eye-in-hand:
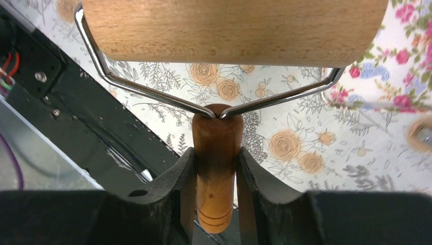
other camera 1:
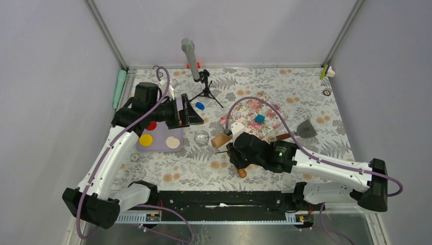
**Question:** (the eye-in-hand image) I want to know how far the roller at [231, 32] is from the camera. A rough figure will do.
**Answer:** Roughly 3 inches from the viewpoint.

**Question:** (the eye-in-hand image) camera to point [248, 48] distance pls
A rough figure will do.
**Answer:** 3 inches from the camera.

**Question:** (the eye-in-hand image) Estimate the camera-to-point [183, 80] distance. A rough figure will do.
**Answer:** 12 inches.

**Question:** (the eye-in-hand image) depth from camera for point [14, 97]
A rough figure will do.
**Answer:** The camera is 13 inches from point [14, 97].

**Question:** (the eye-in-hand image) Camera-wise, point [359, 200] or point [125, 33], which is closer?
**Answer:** I'd say point [359, 200].

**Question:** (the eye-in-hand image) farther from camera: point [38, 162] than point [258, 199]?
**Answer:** yes

